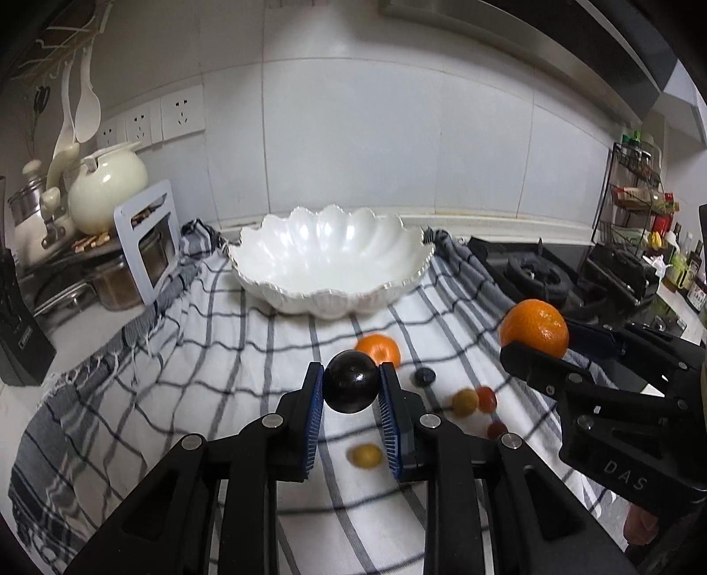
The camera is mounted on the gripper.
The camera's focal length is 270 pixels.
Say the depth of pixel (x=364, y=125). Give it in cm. About 41.3 cm
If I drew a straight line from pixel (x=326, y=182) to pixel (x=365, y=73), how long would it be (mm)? About 225 mm
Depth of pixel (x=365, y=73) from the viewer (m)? About 0.350 m
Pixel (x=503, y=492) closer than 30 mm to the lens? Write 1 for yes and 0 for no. 0
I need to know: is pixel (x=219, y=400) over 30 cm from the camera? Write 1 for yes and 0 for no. 0
